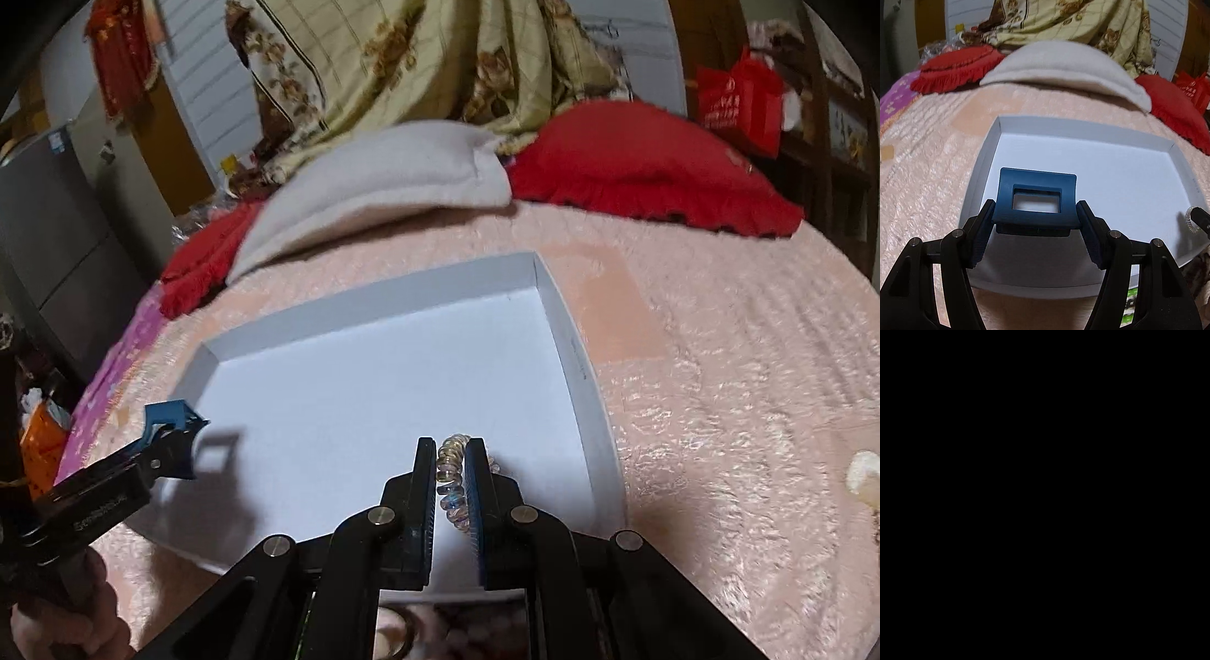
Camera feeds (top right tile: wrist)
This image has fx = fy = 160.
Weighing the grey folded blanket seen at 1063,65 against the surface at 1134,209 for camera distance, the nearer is the surface at 1134,209.
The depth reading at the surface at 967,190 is 114 mm.
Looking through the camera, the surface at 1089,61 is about 271 mm away.
